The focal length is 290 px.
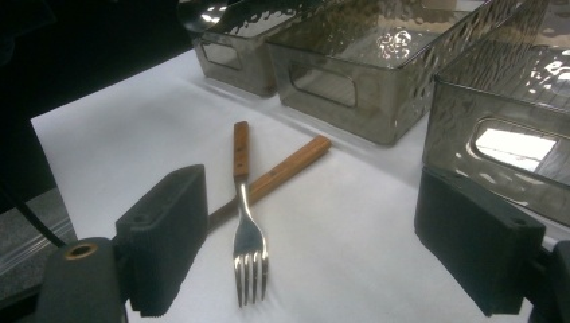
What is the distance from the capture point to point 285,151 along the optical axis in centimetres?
28.6

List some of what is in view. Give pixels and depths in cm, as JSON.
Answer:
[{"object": "fork", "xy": [249, 242], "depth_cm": 21.2}]

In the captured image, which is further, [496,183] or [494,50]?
[494,50]

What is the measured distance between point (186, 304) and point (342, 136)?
7.68 inches

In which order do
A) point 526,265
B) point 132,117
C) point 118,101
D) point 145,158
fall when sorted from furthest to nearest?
1. point 118,101
2. point 132,117
3. point 145,158
4. point 526,265

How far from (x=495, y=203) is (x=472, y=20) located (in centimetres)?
27.1

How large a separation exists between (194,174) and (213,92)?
344 millimetres

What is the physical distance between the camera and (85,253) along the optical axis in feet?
0.198

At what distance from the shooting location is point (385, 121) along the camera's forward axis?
0.246m

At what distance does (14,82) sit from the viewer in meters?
0.925

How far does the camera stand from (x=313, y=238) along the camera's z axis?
0.685 feet

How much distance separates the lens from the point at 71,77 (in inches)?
38.77

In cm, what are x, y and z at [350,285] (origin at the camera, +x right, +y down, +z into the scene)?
(4.1, 7.7, 18.0)

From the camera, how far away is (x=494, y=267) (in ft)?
0.221

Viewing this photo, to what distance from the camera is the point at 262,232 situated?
221 millimetres

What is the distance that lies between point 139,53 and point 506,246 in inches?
47.25

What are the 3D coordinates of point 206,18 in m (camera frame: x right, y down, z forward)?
(-0.113, -0.207, 0.421)

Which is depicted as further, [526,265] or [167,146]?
[167,146]
